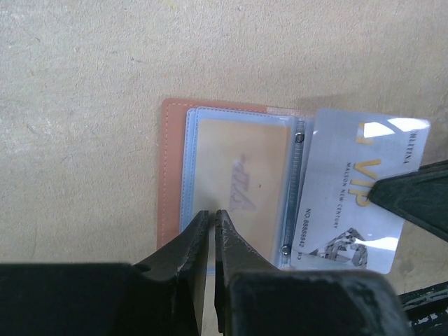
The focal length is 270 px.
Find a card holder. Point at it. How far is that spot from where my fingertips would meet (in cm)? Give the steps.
Where the fingertips would meet: at (212, 216), depth ≈ 14.8 cm
Card holder: at (245, 157), depth ≈ 15.3 cm
Forward = object depth - fingertip depth = 15.3 - 14.8 = 0.5 cm
Right of the fingertips ≈ 1.8 cm
Down from the fingertips ≈ -3.2 cm
Distance = sqrt(forward^2 + right^2 + down^2) = sqrt(0.5^2 + 1.8^2 + (-3.2)^2) = 3.7 cm
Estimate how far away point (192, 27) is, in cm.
14.2
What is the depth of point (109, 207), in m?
0.150
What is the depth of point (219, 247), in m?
0.092
